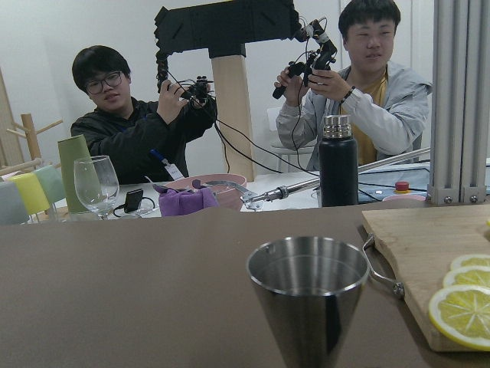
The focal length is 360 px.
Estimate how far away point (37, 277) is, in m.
0.41
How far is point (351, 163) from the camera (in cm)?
64.6
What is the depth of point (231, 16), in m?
1.04
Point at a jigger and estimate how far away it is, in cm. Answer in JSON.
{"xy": [308, 279], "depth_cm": 15.5}
